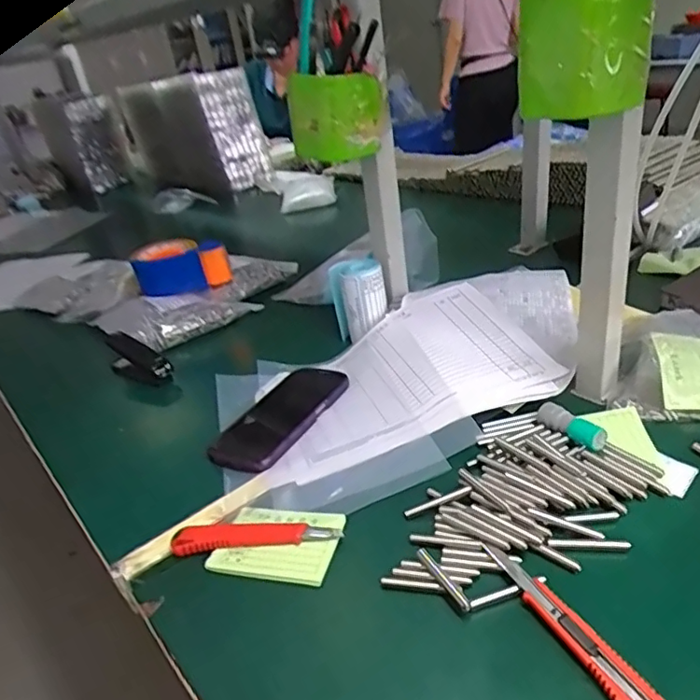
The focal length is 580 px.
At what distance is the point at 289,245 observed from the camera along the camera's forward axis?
1436mm

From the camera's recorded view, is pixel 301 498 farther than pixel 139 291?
No

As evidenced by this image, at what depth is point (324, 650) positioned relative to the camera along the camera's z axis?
39.8 centimetres

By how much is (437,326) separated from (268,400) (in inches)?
8.55

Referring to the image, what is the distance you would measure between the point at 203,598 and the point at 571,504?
29.7 cm

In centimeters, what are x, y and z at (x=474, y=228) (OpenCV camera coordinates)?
(30.1, -29.2, 138.0)

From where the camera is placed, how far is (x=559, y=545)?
1.376 ft

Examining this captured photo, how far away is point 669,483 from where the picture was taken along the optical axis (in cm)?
45.8

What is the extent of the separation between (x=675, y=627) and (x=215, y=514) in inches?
14.50

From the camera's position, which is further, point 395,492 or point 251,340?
point 251,340

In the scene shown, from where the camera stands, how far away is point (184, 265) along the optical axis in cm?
91.7

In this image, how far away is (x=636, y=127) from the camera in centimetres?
44.9

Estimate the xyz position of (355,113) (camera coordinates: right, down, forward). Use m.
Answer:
(0.007, -0.247, 0.615)

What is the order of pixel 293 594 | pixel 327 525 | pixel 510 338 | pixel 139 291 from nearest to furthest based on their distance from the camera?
pixel 293 594
pixel 327 525
pixel 510 338
pixel 139 291

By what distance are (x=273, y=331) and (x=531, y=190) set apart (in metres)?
0.478

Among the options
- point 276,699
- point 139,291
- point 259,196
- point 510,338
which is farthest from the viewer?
point 259,196

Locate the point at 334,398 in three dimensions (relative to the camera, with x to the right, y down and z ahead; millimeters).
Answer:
(-16, 54, 647)

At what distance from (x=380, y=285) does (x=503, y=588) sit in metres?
0.417

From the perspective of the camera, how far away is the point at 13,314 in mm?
1086

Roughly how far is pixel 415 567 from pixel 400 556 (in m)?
0.017

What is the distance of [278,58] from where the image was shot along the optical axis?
8.576 feet

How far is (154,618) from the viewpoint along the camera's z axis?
43.5cm

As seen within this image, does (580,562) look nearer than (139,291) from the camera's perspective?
Yes
